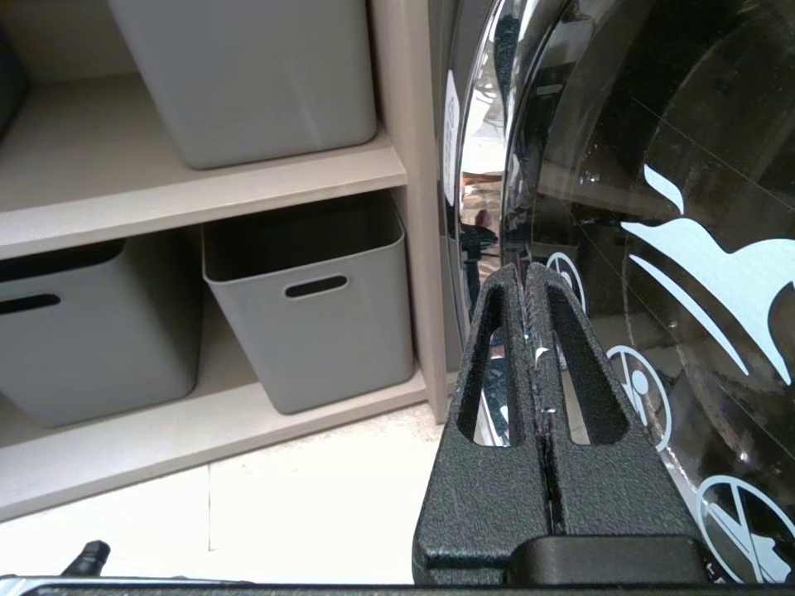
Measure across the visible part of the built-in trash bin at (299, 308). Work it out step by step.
Real span ≈ 24.1 cm
Opposite edges: (229, 322), (406, 288)
Apparent span = √((406 − 229)² + (322 − 288)²) = 180 px
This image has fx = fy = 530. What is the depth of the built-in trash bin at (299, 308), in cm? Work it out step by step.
Depth = focal length × real span / apparent span = 530 × 24.1 / 180 = 71.0 cm
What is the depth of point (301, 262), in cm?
89.3
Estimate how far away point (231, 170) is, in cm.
63.5
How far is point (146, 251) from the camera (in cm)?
77.4
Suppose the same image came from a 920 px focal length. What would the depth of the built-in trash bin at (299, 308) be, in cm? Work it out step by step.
Depth = focal length × real span / apparent span = 920 × 24.1 / 180 = 123.2 cm
